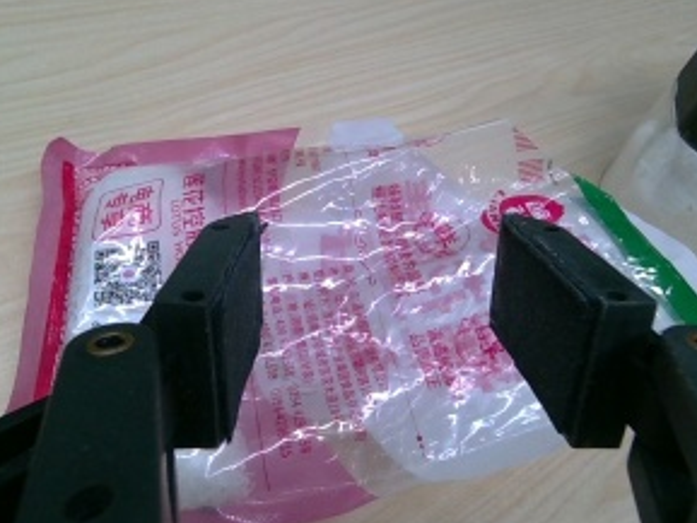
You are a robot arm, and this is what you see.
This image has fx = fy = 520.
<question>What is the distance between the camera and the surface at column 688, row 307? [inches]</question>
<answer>about 6.3 in</answer>
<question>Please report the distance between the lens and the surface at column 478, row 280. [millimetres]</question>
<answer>about 173 mm</answer>
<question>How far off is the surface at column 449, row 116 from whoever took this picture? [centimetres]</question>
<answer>about 29.7 cm</answer>
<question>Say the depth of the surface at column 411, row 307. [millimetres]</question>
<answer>about 170 mm</answer>
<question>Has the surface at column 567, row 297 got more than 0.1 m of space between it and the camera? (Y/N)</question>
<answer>N</answer>
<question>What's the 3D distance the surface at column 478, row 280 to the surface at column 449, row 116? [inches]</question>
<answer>about 6.0 in</answer>
